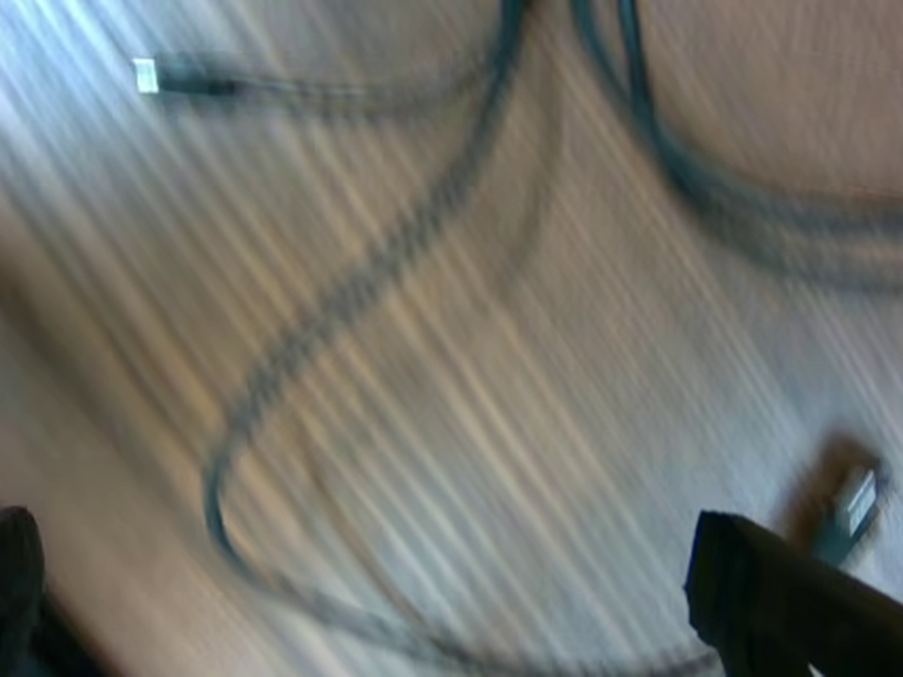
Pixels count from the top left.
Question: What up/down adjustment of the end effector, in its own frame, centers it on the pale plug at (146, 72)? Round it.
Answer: It's 5 centimeters up.

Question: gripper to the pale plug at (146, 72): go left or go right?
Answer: Should be left.

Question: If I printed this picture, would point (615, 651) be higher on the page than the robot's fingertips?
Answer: No.

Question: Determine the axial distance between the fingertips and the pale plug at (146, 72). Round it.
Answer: 12 centimeters forward.

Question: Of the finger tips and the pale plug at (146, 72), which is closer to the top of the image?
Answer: The pale plug at (146, 72) is closer to the top edge than the finger tips.

